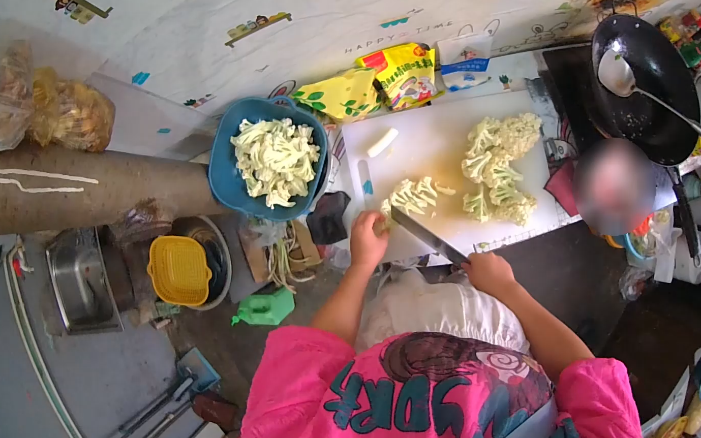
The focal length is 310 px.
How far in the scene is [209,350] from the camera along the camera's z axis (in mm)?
1628

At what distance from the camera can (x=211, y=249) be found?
1084mm

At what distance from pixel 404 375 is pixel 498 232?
18.60 inches

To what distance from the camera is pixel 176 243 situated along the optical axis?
997 millimetres

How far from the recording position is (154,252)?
3.095 ft

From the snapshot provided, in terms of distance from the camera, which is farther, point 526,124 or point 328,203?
point 328,203

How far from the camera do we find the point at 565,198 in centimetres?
57.9

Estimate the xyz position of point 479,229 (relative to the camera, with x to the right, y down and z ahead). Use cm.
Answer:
(27.4, 2.5, 63.3)

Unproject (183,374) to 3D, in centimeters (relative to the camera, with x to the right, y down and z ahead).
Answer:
(-104.3, 94.6, 155.1)

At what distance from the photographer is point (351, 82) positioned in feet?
1.698

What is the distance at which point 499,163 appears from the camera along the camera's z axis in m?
0.574

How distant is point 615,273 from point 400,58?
1.499 m

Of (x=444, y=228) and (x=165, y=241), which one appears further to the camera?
(x=165, y=241)

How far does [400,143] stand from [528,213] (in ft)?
1.010

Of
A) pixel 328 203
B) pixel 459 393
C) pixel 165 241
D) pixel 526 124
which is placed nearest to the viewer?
pixel 459 393

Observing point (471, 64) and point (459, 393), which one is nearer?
point (459, 393)

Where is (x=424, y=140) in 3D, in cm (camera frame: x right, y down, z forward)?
(15.7, -16.7, 64.3)

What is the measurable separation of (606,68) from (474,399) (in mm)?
643

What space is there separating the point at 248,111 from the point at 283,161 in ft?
0.399

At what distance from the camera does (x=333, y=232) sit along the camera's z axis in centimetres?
69.0

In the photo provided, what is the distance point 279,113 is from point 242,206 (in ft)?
0.635

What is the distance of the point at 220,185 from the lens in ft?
1.847

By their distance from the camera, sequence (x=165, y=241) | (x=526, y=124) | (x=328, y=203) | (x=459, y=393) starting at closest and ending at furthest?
(x=459, y=393) → (x=526, y=124) → (x=328, y=203) → (x=165, y=241)
